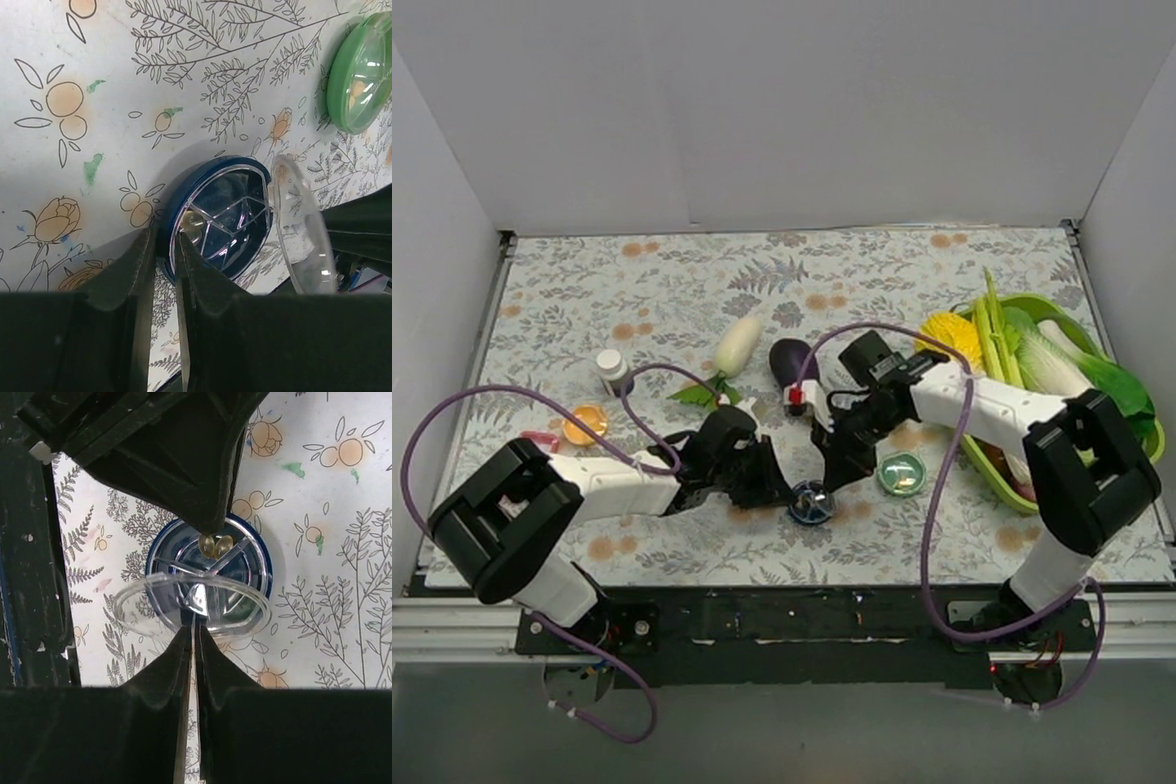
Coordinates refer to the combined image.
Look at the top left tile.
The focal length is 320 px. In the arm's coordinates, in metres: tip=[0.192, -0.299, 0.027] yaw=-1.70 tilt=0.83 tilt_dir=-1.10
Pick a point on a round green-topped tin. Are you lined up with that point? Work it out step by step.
Round green-topped tin: at (365, 69)
Going straight down, the gripper lands at: (164, 237)
Gap right in the picture ≈ 0.163 m
Gap up in the picture ≈ 0.068 m
Picture right, in the arm's axes = (cos(yaw), sin(yaw)) = (cos(-1.70), sin(-1.70)) = (-0.129, -0.992)
Picture up, in the arm's axes = (-sin(yaw), cos(yaw)) = (0.992, -0.129)
Move = gap right × picture right + gap up × picture up = 0.163 × (-0.129, -0.992) + 0.068 × (0.992, -0.129) = (0.046, -0.170) m
Target = tip + move = (0.192, -0.299) + (0.046, -0.170) = (0.238, -0.469) m
Length of the move = √(0.046² + (-0.170)²) = 0.176 m
Lined up (within 0.02 m)? 0.176 ≥ 0.02, so no
